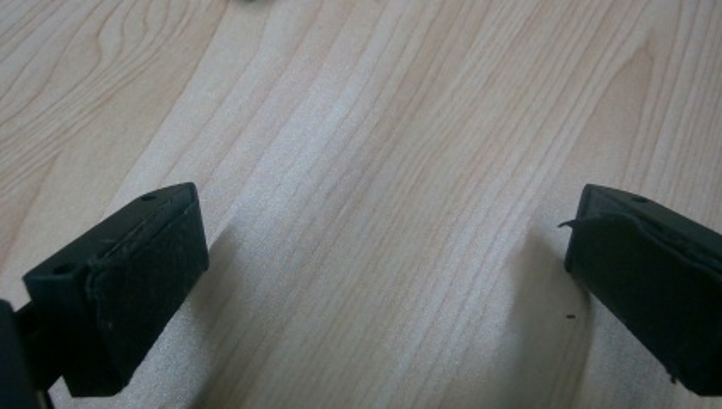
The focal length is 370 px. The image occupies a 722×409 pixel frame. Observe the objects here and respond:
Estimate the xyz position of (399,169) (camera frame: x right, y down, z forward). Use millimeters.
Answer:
(11, -10, 106)

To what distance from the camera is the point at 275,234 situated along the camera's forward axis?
3.86 inches

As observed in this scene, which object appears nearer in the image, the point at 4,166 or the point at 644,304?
the point at 644,304

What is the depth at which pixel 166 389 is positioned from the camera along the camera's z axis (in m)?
0.084

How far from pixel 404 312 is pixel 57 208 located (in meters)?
0.097

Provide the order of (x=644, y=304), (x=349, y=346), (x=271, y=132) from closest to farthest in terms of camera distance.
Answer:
(x=644, y=304) < (x=349, y=346) < (x=271, y=132)

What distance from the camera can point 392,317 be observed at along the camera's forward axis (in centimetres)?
9.0

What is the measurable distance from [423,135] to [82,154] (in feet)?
0.327

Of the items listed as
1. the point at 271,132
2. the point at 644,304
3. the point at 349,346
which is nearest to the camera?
the point at 644,304

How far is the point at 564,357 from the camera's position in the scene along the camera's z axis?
8.7 centimetres

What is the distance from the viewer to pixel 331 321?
90 mm

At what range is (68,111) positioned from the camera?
0.369ft

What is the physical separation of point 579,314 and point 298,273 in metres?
0.071

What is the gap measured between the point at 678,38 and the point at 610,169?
6.3 cm

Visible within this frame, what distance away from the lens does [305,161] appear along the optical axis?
0.349 ft

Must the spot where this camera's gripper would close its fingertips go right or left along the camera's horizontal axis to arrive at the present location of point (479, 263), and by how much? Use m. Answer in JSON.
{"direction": "right", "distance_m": 0.021}

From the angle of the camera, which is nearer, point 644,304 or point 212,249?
point 644,304

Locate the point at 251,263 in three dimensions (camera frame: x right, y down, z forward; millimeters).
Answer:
(-28, 15, 95)

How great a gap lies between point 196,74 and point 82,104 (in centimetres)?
3.5

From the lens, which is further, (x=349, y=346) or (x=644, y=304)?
(x=349, y=346)

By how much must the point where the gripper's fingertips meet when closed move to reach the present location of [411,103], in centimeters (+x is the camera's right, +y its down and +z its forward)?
(0.6, -3.3, 0.3)

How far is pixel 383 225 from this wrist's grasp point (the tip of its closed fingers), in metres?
0.014

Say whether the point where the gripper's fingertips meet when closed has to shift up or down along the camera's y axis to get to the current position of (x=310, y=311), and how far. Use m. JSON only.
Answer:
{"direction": "down", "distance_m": 0.024}

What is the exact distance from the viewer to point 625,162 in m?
0.107

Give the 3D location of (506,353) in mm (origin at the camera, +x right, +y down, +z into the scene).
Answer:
(34, 35, 87)

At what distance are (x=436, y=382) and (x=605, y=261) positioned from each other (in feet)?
0.147

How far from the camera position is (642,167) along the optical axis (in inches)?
4.19
